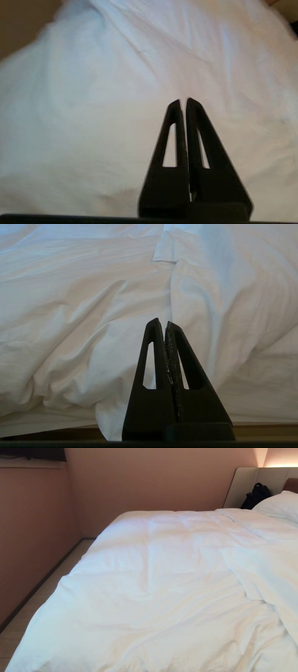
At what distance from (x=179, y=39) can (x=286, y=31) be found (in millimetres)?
1642

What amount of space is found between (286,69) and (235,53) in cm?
70.9

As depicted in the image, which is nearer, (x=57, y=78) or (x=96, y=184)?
(x=96, y=184)

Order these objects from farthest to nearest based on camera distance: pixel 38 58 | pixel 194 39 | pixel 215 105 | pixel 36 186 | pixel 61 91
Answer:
1. pixel 194 39
2. pixel 215 105
3. pixel 38 58
4. pixel 61 91
5. pixel 36 186

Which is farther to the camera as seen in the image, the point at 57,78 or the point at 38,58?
the point at 38,58

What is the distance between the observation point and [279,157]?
61.3cm

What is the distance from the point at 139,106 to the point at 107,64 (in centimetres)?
10.3

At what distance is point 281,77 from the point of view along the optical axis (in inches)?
42.05

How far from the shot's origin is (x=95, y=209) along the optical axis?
0.318 metres

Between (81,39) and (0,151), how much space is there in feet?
0.796

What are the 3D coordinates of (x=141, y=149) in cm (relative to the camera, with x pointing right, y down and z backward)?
(-1.2, 6.3, -34.6)

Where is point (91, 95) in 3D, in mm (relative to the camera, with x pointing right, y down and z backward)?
(-97, -28, -354)

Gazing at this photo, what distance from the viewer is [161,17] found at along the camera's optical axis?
21.36 inches

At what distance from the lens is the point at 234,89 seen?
2.054ft

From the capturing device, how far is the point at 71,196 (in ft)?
1.026

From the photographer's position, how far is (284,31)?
1.604m

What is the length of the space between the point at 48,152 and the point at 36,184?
0.049 metres

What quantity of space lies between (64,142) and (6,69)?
0.228 metres

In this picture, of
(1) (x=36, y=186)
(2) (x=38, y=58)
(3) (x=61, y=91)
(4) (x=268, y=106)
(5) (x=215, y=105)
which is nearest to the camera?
(1) (x=36, y=186)

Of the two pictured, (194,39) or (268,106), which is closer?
(194,39)

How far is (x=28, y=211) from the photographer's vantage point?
0.312 meters

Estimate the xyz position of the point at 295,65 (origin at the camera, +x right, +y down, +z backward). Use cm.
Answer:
(106.7, -33.9, -138.6)

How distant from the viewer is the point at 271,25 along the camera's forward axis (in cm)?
140.3
